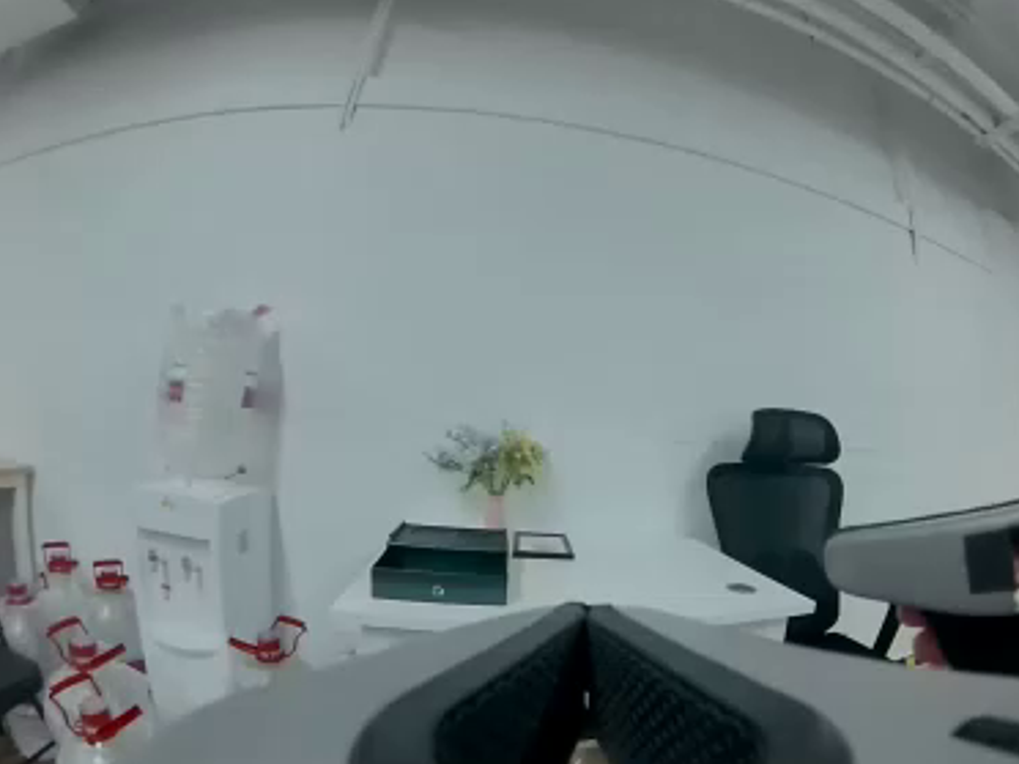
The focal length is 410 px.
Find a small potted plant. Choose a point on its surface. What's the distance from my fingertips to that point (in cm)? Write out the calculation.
Where the fingertips would meet: at (598, 595), depth ~ 11.0 cm
Small potted plant: at (491, 458), depth ~ 102.9 cm
Ahead = object depth - fingertip depth = 102.9 - 11.0 = 91.9 cm
Right of the fingertips ~ -20.6 cm
Down from the fingertips ~ 8.2 cm
Total distance = sqrt(ahead**2 + right**2 + down**2) = sqrt(91.9**2 + (-20.6)**2 + 8.2**2) = 94.5 cm
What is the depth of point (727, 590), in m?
0.820
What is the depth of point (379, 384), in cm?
115.3
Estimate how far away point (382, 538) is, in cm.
113.2
